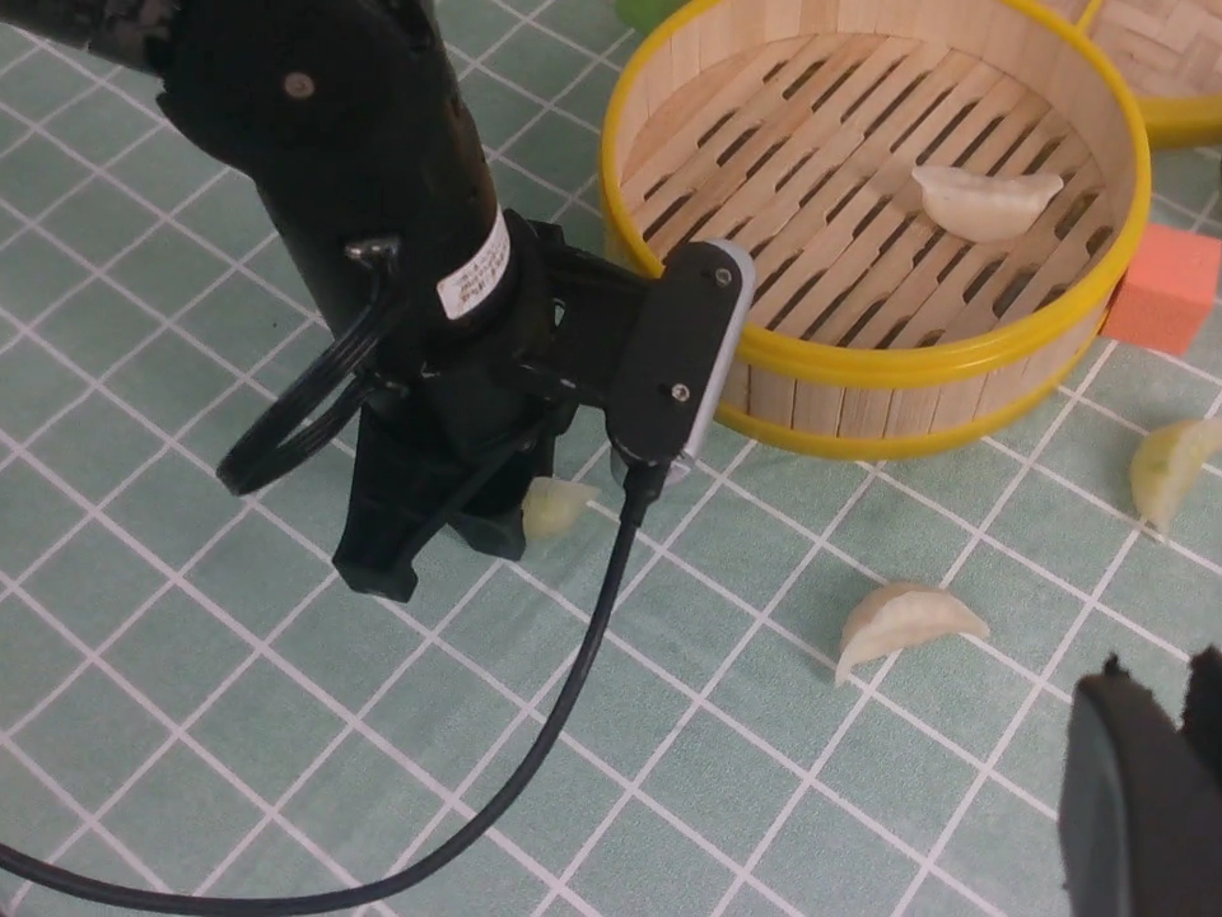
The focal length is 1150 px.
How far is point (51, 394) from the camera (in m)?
0.495
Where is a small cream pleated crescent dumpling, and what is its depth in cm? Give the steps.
Location: (979, 205)
Edge pixels: (923, 202), (1043, 211)
Size in pixels = sqrt((1043 - 923)**2 + (211 - 202)**2) = 120 px
Actual size ~ 4.9 cm
Distance from the camera = focal length * actual size / size in pixels = 1150 * 4.9 / 120 = 47.0 cm
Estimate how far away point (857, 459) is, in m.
0.470
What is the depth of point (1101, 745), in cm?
9.7
